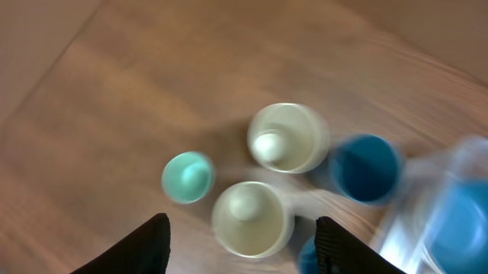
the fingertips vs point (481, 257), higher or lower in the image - Higher.
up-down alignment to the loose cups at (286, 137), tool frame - Down: 12.8 cm.
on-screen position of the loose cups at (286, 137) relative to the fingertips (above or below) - Above.
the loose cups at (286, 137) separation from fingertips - 37.1 cm.
